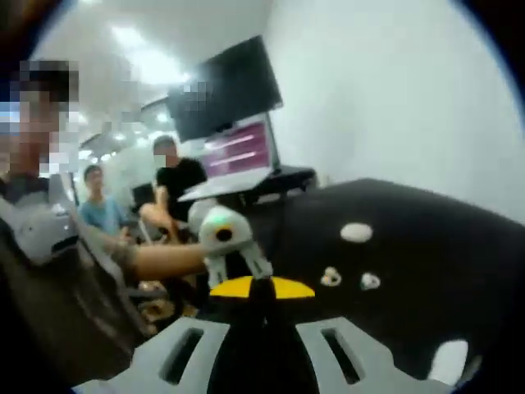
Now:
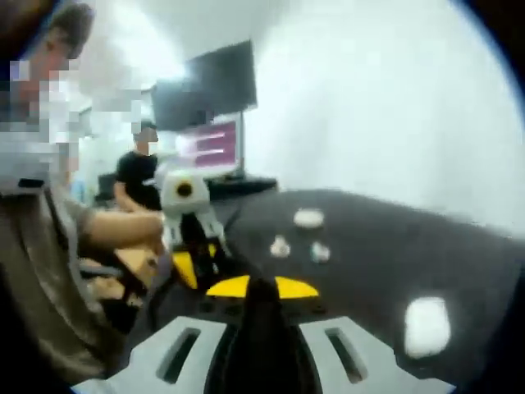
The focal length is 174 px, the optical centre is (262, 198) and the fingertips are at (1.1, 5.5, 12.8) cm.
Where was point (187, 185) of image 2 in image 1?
[226, 230]
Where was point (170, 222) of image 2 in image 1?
[214, 266]
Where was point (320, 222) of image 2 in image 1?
[368, 237]
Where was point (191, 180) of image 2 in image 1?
[230, 227]
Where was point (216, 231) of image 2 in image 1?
[264, 269]
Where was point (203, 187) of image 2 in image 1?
[243, 229]
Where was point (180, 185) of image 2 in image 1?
[219, 230]
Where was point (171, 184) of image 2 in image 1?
[210, 230]
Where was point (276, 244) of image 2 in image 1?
[326, 274]
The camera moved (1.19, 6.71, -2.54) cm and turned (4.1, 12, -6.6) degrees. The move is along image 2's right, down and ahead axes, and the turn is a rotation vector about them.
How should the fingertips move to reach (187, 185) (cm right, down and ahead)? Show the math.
In image 1: (226, 230)
Lens distortion: small
Without the rotation = (226, 230) rotated by (-4.1, -12, 6.6) degrees = (180, 239)
Shift in y = 239 − 185 = 54 px
Pixels from centre = 239 − 198 = 41 px
Depth = (focal length × move down − pixels from centre × move ahead) ÷ shift = (174 × 6.71 − 41 × (-2.54)) ÷ 54 = (1167.54 − (-104.14)) ÷ 54 = 1271.68 ÷ 54 = 23.5 cm
Right of the camera ≈ -11.0 cm
Down from the camera ≈ -1.9 cm
From the fingertips = (right, down, depth) − fingertips = (-11.0, -1.9, 23.5) − (1.1, 5.5, 12.8) = (-12.1, -7.4, 10.7) cm
Between the fingers? no
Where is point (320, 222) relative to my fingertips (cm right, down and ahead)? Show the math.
In image 1: (368, 237)
Lens distortion: too large to triangulate
Depth by eye ≈ 33.4 cm
Right of the camera ≈ 11.6 cm
Down from the camera ≈ 5.0 cm
From the fingertips = (right, down, depth) − fingertips = (11.6, 5.0, 33.4) − (1.1, 5.5, 12.8) = (10.5, -0.5, 20.6) cm
Between the fingers? no
